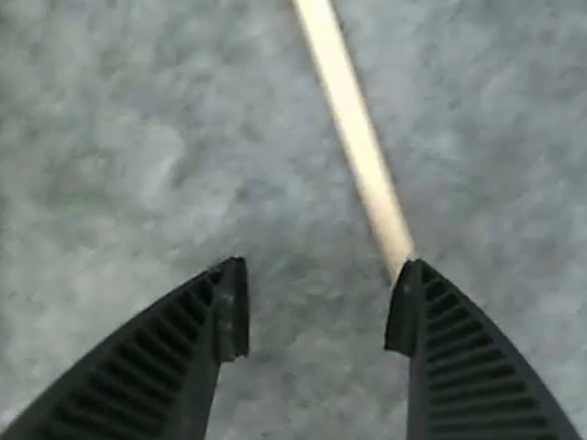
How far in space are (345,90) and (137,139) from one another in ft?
0.156

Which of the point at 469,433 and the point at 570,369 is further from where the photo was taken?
the point at 570,369

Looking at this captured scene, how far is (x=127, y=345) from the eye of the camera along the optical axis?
0.343 ft

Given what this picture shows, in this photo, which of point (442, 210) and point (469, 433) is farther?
point (442, 210)

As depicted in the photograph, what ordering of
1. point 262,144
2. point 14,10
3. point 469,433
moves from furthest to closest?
point 262,144 → point 14,10 → point 469,433

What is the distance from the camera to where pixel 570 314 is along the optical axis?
0.611ft

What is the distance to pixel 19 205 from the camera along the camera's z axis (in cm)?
13.3

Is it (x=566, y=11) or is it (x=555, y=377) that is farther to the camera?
(x=555, y=377)

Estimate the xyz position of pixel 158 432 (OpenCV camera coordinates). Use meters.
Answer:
(-0.019, 0.030, 0.092)

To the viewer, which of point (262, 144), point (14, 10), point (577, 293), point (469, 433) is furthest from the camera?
point (577, 293)

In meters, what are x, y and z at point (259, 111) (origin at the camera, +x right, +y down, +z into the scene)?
(-0.008, -0.025, 0.143)

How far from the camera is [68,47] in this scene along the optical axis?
0.419 feet

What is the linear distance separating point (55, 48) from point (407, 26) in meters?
0.079

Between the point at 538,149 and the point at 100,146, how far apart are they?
0.364ft

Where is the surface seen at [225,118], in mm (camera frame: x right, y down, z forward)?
(-15, -23, 141)

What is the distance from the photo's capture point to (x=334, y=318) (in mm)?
163

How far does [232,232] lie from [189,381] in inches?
2.01

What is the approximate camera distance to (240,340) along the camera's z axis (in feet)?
0.419

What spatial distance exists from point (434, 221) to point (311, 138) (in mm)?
41

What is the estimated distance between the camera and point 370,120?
0.152m

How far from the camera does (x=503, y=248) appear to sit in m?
0.173

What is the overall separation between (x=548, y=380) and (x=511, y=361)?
0.334 feet

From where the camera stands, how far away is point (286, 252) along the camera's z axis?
154 mm
